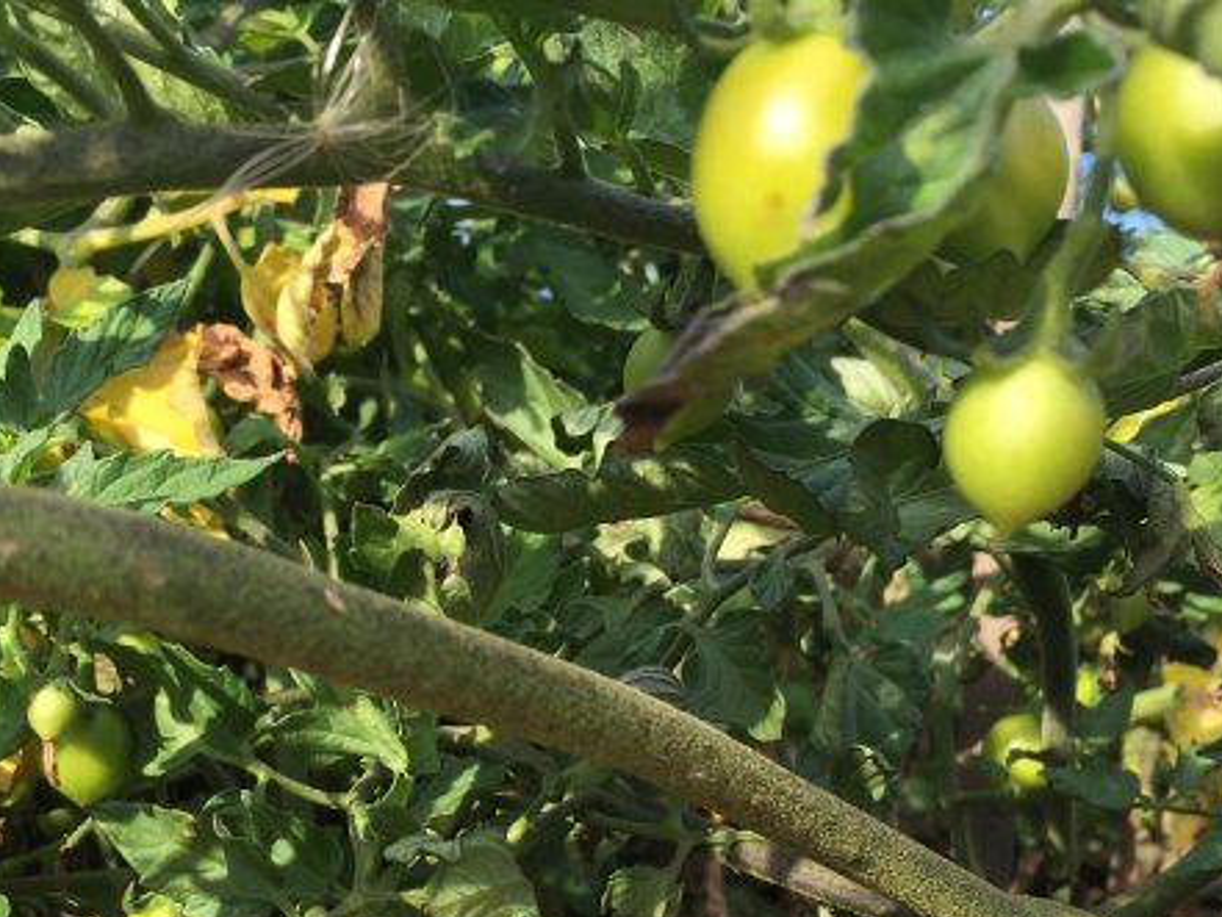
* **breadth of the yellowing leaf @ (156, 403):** 3.2 cm.
